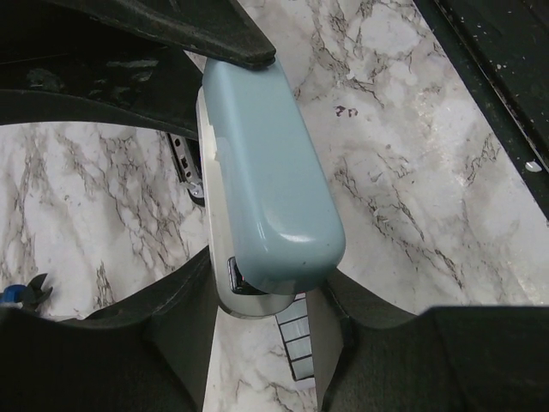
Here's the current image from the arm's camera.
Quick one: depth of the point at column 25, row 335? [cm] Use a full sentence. The camera depth at the point at column 25, row 335 is 3.9 centimetres.
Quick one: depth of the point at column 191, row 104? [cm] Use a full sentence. The camera depth at the point at column 191, row 104 is 15.7 centimetres.
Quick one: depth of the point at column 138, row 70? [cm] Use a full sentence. The camera depth at the point at column 138, row 70 is 15.9 centimetres.
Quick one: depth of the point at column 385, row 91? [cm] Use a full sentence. The camera depth at the point at column 385, row 91 is 28.0 centimetres.
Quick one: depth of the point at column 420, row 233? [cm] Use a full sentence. The camera depth at the point at column 420, row 233 is 24.7 centimetres.
